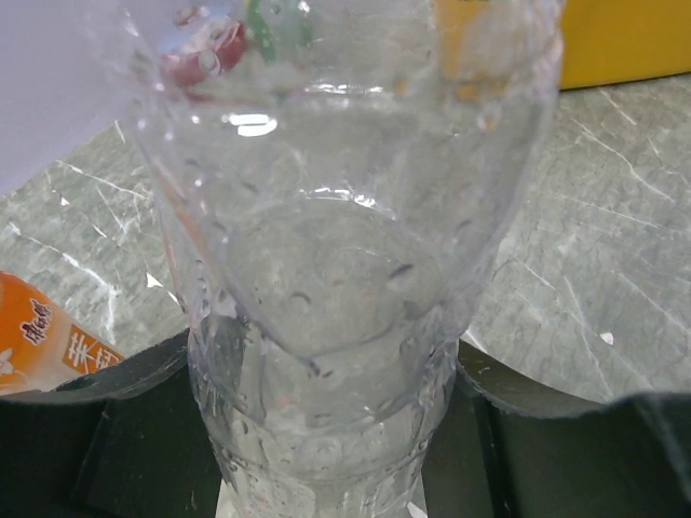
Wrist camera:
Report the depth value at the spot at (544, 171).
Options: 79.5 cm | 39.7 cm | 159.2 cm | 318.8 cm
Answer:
39.7 cm
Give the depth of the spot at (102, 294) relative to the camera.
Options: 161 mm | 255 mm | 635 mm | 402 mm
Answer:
402 mm
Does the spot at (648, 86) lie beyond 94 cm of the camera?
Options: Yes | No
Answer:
No
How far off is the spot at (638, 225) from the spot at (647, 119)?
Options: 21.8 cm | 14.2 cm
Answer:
14.2 cm
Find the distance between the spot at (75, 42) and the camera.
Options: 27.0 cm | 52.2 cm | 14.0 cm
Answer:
52.2 cm
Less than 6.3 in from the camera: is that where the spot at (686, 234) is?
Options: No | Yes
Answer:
No
